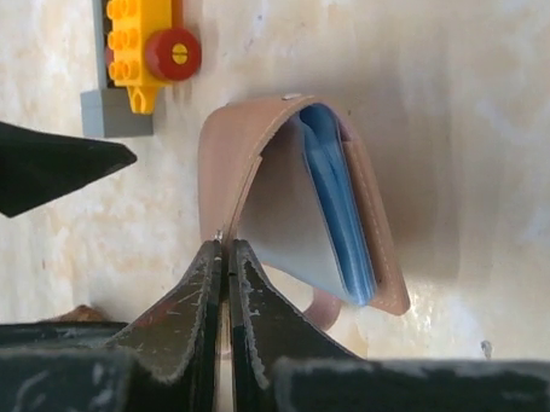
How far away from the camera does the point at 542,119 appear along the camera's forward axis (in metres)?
0.149

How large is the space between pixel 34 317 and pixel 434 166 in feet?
1.705

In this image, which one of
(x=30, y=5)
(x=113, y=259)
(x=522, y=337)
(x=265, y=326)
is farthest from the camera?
(x=30, y=5)

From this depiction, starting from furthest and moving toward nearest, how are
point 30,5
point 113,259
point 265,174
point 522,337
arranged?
point 30,5
point 113,259
point 265,174
point 522,337

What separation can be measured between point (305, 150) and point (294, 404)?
0.145 metres

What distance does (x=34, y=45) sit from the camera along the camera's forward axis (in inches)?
17.99

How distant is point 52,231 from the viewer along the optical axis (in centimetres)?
48.2

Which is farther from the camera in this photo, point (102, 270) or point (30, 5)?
point (30, 5)

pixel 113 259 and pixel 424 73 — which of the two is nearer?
pixel 424 73

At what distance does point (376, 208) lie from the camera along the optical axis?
17.1 cm

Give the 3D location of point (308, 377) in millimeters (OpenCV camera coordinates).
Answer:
(2, 11, 33)

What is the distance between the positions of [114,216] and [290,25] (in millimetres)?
217

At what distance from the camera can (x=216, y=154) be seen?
192 millimetres

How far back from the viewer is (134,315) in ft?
1.211

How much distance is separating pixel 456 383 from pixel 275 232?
162mm

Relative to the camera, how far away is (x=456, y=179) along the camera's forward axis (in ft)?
0.564

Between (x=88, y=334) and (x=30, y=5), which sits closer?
(x=88, y=334)

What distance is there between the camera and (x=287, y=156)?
0.592 ft

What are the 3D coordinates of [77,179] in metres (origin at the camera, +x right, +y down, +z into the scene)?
(-0.093, -0.013, 0.239)

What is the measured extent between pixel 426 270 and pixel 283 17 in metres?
0.117

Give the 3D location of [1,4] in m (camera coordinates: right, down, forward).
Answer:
(-0.287, -0.212, 0.518)

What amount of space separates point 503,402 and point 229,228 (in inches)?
4.79

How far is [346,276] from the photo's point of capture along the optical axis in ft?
0.572
